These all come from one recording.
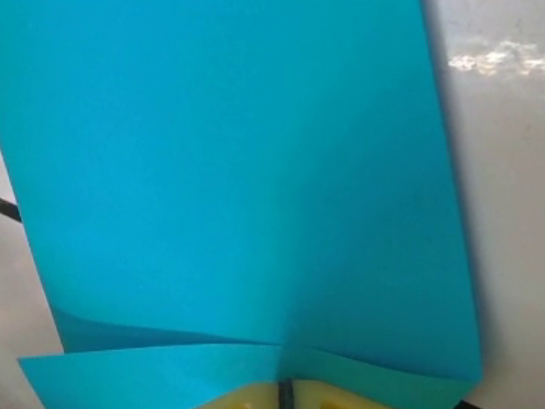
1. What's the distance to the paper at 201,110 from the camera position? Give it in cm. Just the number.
9.1
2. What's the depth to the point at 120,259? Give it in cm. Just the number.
11.5
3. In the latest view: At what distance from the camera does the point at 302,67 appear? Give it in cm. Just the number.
7.7
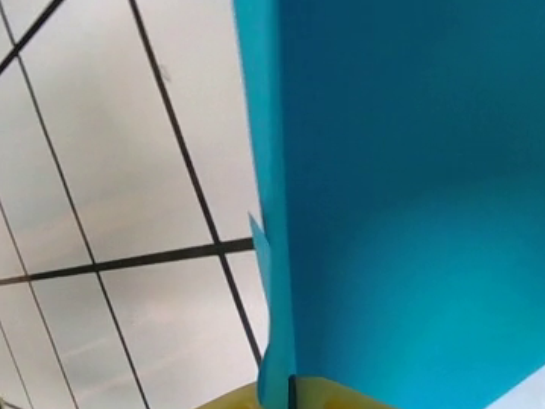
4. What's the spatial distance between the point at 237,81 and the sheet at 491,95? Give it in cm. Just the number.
8.2
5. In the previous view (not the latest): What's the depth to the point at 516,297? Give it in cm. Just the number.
6.8
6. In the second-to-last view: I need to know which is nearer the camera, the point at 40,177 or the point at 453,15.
point at 453,15
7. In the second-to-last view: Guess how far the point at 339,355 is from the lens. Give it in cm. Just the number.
8.6
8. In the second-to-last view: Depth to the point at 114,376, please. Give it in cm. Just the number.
12.5
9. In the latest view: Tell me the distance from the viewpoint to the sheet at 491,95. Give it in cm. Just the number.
8.9
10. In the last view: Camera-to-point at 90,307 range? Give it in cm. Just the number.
28.5
